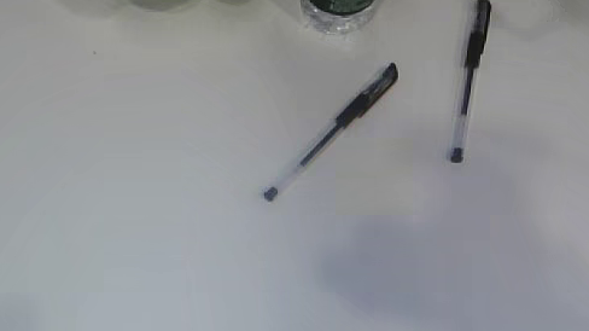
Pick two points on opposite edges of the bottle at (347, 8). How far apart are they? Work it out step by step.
True size ≈ 5.5 cm
Edge pixels: (302, 8), (373, 8)
Apparent size = 373 − 302 = 71 px
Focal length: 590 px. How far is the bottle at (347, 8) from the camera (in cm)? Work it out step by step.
Depth = focal length × true size ÷ apparent size = 590 × 5.5 ÷ 71 = 45.7 cm
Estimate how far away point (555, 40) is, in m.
0.49
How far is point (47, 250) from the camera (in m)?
0.41
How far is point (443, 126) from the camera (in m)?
0.46
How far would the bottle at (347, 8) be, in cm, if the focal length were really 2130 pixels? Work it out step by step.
Depth = focal length × true size ÷ apparent size = 2130 × 5.5 ÷ 71 = 165.0 cm
